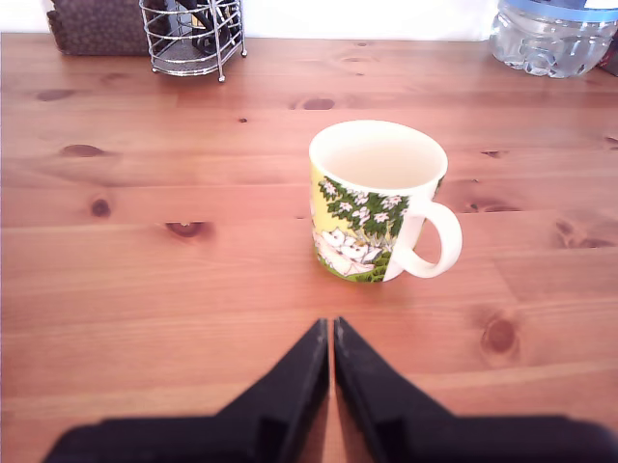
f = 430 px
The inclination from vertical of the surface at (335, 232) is 4°.
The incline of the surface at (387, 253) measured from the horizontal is 81°.
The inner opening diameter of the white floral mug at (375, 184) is 8.6 cm.
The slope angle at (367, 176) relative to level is 76°.
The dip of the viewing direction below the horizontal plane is 42°.
